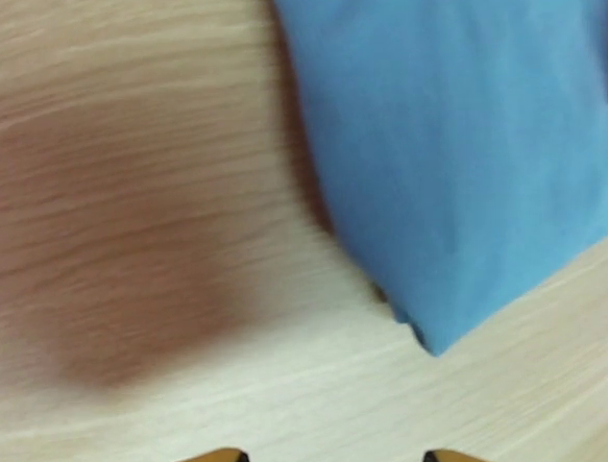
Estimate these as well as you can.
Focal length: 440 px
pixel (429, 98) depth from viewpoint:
119mm
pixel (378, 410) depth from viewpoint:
143mm
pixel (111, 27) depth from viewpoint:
99mm
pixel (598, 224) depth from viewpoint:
150mm
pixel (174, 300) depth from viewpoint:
114mm
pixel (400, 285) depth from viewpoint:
125mm
